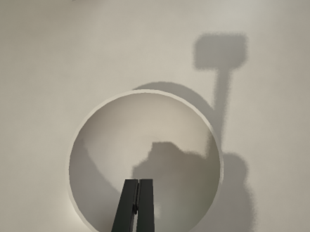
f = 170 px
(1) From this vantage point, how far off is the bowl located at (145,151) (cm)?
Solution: Around 18.4 centimetres.
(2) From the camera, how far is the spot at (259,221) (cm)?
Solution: Around 18.3 centimetres.
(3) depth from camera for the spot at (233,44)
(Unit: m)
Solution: Around 0.204 metres.
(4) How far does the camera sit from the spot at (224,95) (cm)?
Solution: Around 19.7 centimetres.
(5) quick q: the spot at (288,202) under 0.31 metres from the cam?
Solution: Yes.
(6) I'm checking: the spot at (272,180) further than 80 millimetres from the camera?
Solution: Yes.
